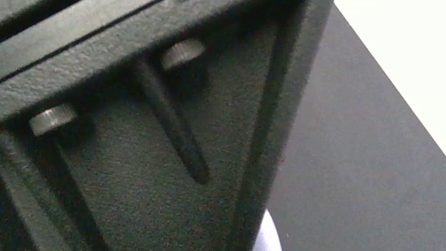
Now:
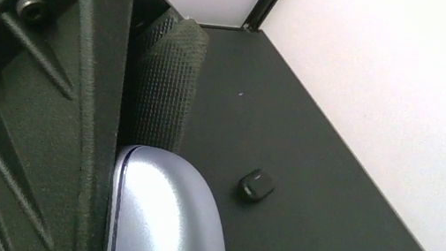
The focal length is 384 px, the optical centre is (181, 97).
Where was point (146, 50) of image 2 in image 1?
moved
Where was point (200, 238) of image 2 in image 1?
moved
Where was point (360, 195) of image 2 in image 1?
[367, 79]
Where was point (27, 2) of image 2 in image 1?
moved
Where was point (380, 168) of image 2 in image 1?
[388, 50]
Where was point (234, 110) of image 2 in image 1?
out of view
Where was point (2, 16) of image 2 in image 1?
moved
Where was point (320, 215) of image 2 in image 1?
[327, 99]
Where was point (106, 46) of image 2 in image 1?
moved
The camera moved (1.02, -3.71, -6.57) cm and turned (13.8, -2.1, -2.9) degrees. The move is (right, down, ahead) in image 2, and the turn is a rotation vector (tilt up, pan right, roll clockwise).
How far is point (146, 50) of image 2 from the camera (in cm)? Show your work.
In image 1: it moved, so can't triangulate
Depth ~ 12.0 cm
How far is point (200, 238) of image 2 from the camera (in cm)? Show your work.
In image 1: it moved, so can't triangulate
Depth ~ 8.8 cm
